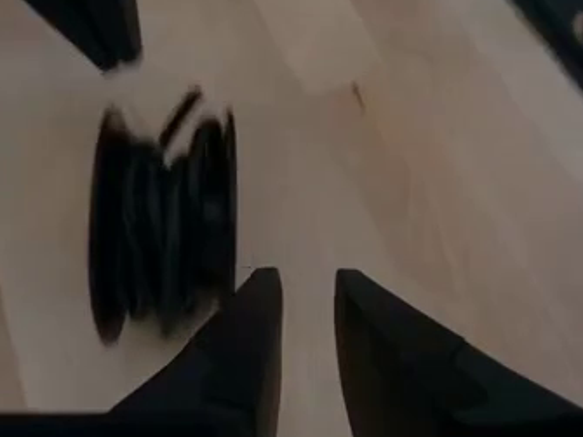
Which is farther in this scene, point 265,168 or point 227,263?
point 265,168

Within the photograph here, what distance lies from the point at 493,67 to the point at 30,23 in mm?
199

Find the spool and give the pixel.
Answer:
(159, 227)

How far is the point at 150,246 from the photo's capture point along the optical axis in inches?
5.35

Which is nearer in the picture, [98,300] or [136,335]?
[98,300]

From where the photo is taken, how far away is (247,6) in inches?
9.65

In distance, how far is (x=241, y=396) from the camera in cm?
6.2

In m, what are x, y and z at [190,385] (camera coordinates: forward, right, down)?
(0.063, -0.011, 0.019)

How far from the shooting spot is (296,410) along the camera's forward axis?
179 millimetres

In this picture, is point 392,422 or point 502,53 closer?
point 392,422

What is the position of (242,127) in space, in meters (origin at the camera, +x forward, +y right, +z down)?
(0.218, -0.019, -0.035)

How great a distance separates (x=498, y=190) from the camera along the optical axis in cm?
22.3

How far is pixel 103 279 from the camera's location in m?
0.138

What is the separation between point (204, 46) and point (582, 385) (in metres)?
0.189

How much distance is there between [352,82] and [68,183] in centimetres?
12.0

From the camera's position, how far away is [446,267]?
0.206 m

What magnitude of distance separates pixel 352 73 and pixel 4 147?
0.141 m

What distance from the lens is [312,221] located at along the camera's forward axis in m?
0.206
